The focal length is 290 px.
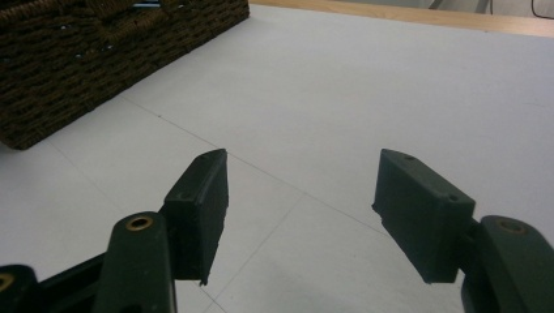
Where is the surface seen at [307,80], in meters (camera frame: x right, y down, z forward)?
(0.034, -0.083, 0.311)

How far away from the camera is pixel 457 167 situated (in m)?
0.201

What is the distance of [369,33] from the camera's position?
0.366 meters

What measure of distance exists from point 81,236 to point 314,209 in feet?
0.573

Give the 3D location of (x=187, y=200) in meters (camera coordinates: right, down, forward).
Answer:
(-0.022, 0.011, 0.069)

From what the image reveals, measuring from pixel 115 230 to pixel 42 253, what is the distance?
205 millimetres

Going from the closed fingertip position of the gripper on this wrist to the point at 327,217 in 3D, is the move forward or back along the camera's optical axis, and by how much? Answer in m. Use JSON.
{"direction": "forward", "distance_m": 0.078}

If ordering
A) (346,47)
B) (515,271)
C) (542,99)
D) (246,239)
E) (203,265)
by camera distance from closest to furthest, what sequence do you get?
1. (515,271)
2. (203,265)
3. (246,239)
4. (542,99)
5. (346,47)

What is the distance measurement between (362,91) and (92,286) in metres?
0.269

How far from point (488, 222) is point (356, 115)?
20.1cm

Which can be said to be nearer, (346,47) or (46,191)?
(46,191)

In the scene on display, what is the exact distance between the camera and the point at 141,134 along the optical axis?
29.0cm

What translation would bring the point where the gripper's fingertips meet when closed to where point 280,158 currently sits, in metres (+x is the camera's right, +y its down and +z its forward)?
(-0.006, -0.004, 0.123)

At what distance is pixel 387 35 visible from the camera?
0.353 meters

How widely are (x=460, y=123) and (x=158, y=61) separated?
35.8cm

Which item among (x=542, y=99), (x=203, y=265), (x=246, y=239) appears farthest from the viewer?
(x=542, y=99)

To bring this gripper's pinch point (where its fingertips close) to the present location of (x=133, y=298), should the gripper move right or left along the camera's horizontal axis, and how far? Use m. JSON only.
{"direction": "left", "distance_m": 0.033}

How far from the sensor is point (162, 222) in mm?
66

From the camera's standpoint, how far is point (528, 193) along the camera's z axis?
17.9 centimetres

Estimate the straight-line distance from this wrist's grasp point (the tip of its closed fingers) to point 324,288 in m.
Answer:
0.085

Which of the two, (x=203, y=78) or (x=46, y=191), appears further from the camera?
(x=203, y=78)

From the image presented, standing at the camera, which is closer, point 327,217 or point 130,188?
point 327,217

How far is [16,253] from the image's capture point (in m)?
0.210

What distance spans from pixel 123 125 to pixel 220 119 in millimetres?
111

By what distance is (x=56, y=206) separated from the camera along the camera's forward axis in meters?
0.238

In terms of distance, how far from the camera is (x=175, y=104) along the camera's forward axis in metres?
0.318

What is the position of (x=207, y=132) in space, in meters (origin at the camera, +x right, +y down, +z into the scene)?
(-0.067, -0.023, 0.275)
